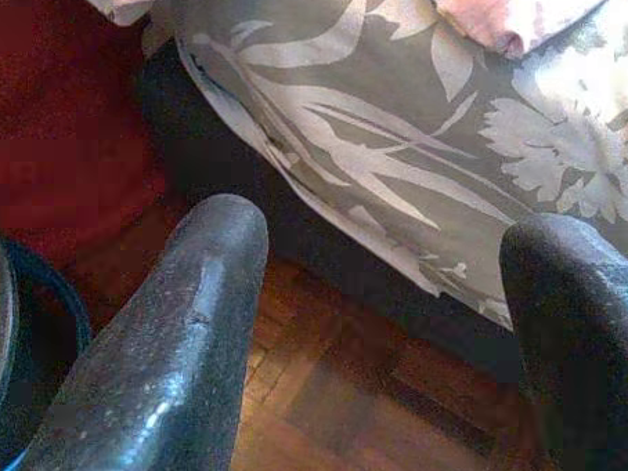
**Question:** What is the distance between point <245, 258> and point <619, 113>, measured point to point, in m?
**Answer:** Around 0.244 metres, point to point.

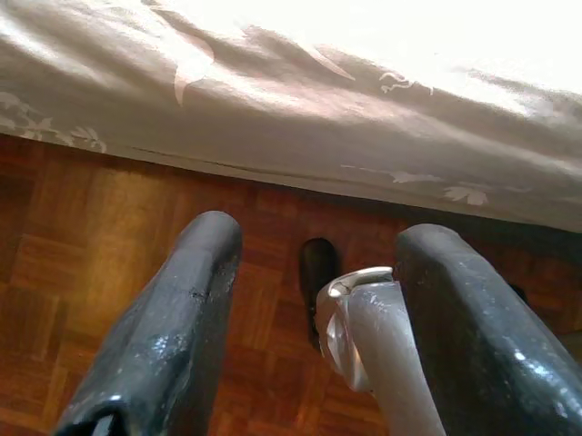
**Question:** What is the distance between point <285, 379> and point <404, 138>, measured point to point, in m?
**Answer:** Around 0.565 metres, point to point.

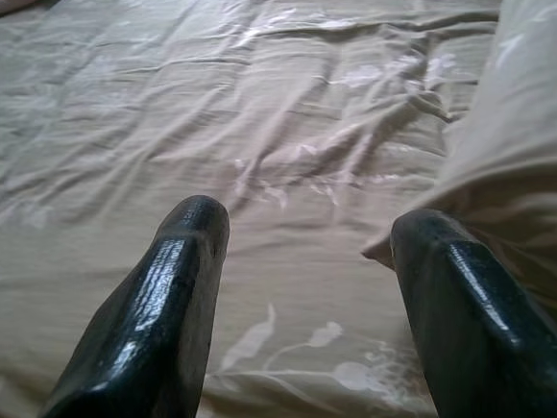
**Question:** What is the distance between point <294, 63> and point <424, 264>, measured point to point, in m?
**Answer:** Around 0.576 metres, point to point.

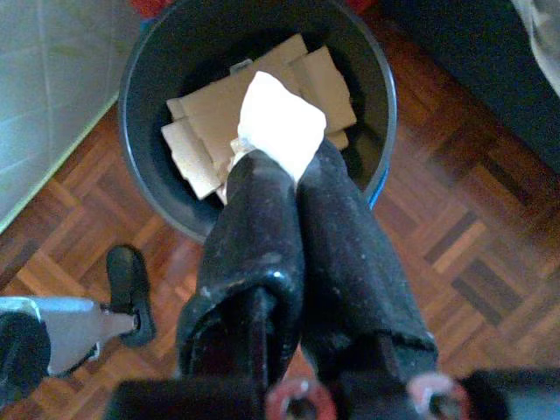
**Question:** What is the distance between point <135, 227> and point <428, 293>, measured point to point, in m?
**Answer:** Around 0.582 metres, point to point.

